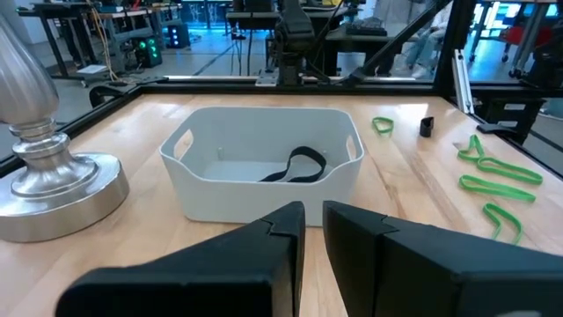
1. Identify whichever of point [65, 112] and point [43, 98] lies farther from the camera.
point [65, 112]
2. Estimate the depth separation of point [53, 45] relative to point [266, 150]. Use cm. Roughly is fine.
approx. 302 centimetres
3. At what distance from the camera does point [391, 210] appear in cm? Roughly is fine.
approx. 32 centimetres
